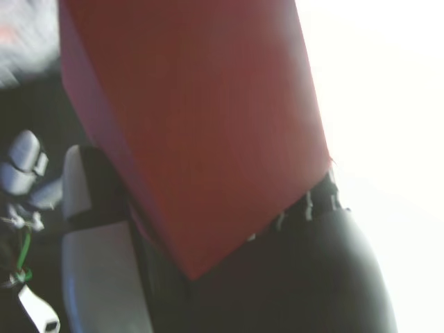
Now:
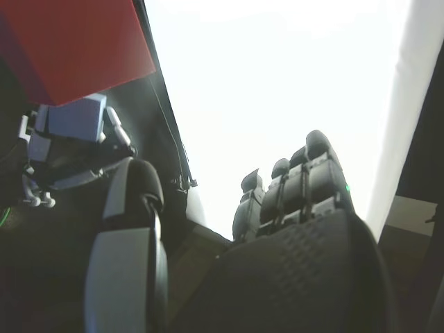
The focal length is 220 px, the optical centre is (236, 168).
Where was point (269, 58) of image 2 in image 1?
[371, 66]
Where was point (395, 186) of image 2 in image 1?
out of view
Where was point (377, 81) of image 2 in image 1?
out of view
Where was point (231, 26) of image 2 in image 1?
[316, 32]
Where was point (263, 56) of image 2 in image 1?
[362, 64]
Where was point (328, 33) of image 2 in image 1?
out of view
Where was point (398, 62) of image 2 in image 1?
out of view
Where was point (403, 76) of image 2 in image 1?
out of view
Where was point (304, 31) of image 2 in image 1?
[431, 20]
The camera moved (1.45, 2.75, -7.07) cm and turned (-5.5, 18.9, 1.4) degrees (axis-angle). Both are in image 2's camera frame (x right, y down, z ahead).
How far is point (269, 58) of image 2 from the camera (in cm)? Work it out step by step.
In image 1: (371, 66)
Lens distortion: too large to triangulate
Depth by eye ≈ 33.5 cm
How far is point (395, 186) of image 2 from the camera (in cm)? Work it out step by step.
In image 1: out of view, so can't triangulate
Depth by eye ≈ 35.1 cm
